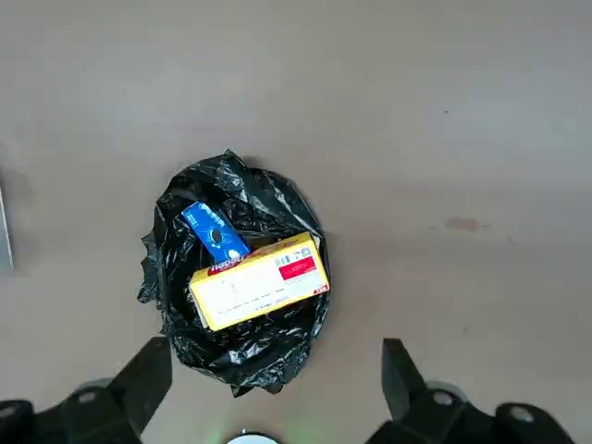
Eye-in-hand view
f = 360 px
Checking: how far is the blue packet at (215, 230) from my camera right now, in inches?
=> 22.1 in
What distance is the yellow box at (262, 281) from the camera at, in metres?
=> 0.553 m
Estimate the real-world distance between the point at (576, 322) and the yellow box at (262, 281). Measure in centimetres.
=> 58.9 cm
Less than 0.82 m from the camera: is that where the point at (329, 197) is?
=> yes
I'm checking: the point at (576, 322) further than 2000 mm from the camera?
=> no
